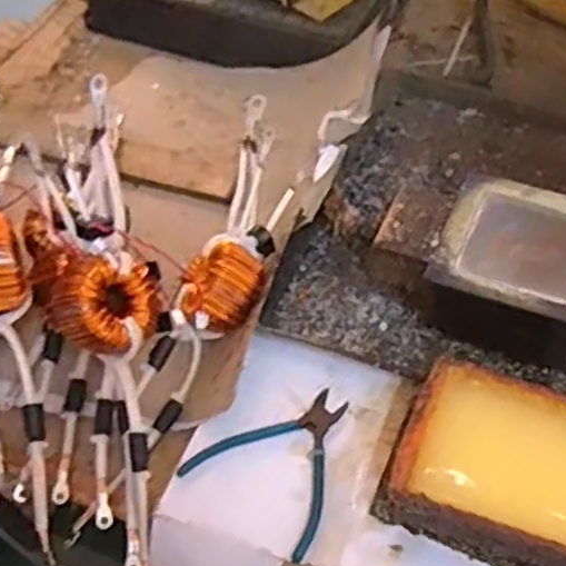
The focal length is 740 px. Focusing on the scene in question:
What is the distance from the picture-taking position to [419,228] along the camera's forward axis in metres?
0.668

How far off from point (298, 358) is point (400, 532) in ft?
0.594

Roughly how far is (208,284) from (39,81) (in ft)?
1.429

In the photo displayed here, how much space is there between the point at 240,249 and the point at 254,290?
1.54 inches

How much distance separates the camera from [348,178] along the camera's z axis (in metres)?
0.817

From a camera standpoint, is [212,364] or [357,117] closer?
[212,364]

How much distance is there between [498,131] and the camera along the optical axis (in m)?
0.838

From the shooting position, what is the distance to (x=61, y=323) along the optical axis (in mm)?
636

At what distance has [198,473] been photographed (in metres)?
0.609

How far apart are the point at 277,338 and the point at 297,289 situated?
0.232ft

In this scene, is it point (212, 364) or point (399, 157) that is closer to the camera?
point (212, 364)

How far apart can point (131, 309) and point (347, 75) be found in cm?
36.9

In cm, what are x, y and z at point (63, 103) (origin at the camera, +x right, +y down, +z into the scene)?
(-25.0, -20.3, 95.7)

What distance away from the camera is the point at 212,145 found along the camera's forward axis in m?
0.896

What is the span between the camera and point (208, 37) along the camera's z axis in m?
0.942

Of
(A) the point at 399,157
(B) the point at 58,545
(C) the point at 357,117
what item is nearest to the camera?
(B) the point at 58,545

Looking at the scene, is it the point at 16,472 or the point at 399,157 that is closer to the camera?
the point at 16,472

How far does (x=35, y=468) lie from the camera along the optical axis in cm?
64.2

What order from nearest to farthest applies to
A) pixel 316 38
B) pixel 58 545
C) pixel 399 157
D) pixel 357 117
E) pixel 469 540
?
pixel 469 540, pixel 58 545, pixel 357 117, pixel 399 157, pixel 316 38

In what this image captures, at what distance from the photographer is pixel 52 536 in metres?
0.627

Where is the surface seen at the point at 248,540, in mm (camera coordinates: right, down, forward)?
(-27, 205, 574)

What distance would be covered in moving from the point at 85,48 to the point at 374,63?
40.2 cm

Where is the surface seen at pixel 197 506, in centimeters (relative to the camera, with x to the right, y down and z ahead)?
(-6.8, 18.1, 59.3)
